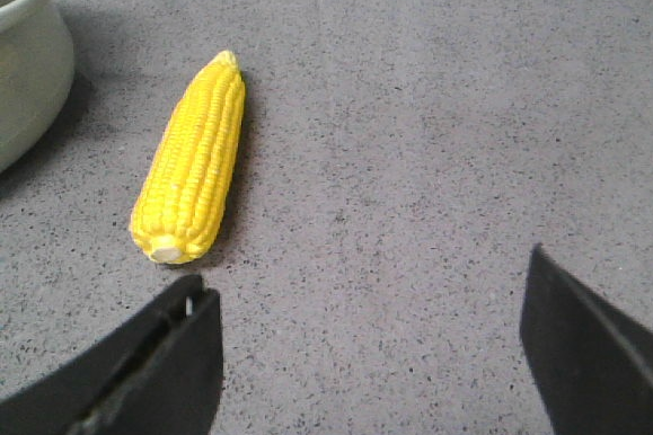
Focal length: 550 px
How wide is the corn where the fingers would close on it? about 47 millimeters
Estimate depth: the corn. about 311 millimeters
